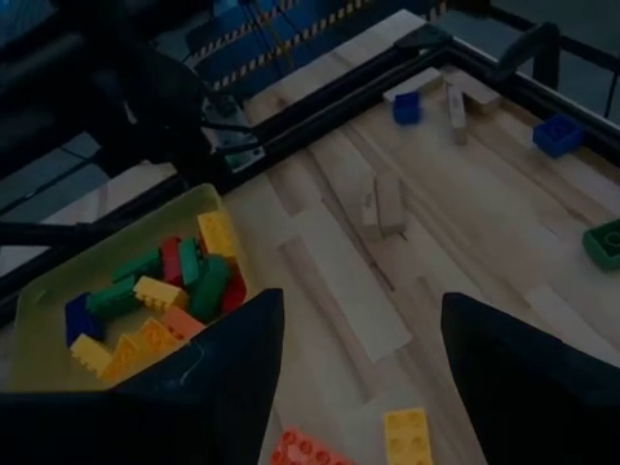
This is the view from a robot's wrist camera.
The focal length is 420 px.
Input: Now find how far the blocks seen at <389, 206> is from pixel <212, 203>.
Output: Measured point to point, pixel <212, 203> and the blocks seen at <389, 206> are 20.7 centimetres apart.
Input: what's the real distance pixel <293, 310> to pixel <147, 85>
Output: Taking depth into account, pixel <293, 310> and pixel <147, 85> are 27.6 centimetres apart.
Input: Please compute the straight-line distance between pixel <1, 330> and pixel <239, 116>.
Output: The straight-line distance between pixel <1, 330> and pixel <239, 116> is 43.0 centimetres.
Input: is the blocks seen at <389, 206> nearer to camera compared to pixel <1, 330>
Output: yep
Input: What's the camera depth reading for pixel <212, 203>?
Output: Relative to the camera, pixel <212, 203> sits at a depth of 49.8 centimetres.
